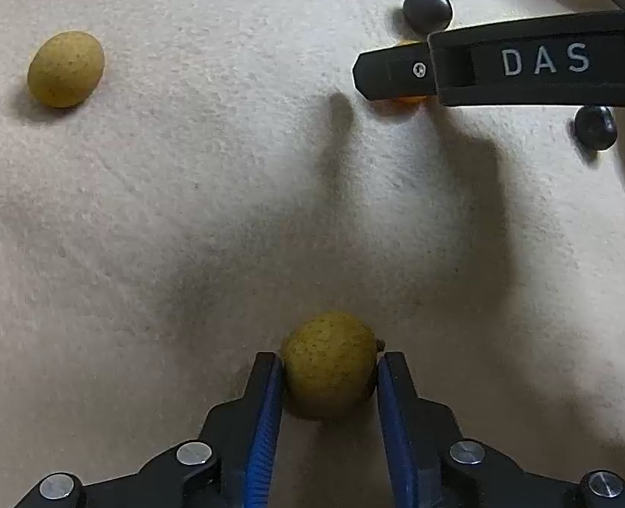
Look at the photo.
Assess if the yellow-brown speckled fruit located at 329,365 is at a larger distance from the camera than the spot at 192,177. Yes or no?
no

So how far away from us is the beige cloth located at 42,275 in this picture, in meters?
0.113 m

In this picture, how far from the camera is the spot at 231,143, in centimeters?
14.4 cm

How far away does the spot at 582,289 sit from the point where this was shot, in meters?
0.178 m

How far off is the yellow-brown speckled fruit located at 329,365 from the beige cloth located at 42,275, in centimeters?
8.5 cm

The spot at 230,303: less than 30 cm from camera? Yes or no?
yes

